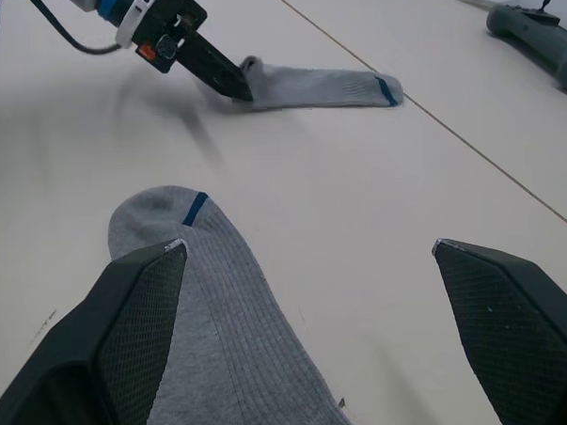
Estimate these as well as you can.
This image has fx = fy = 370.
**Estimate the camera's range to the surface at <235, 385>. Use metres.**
I'd estimate 0.167m.

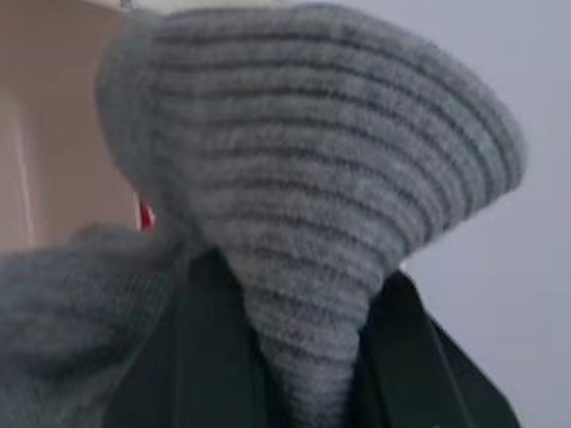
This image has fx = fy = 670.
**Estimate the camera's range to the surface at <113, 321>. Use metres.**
I'd estimate 0.096m.

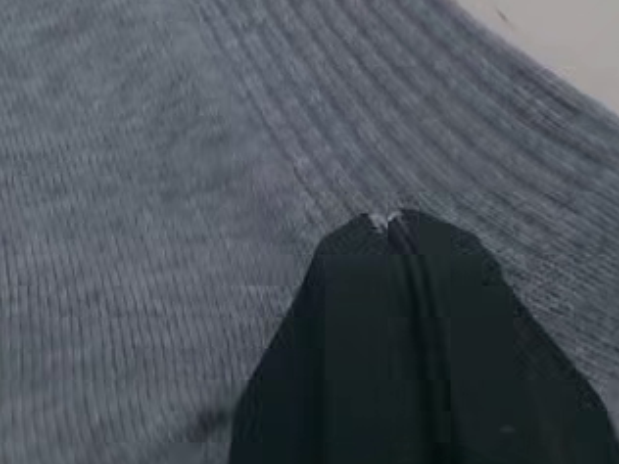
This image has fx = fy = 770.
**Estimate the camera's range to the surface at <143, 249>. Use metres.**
I'd estimate 0.100m.

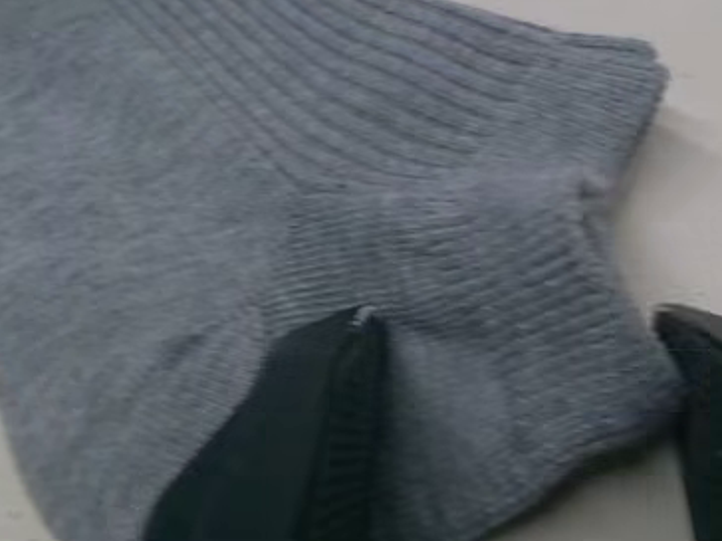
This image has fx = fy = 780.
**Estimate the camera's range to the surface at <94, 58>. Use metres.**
I'd estimate 0.135m.

